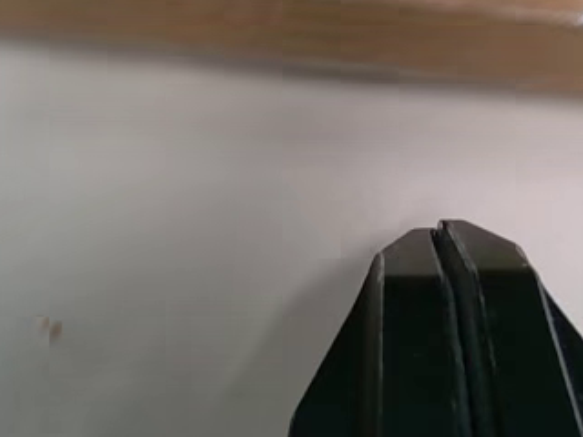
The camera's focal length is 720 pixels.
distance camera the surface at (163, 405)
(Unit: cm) ~10.1 centimetres
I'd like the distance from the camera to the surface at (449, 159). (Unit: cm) ~11.4 centimetres
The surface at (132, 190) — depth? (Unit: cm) ~10.7 centimetres
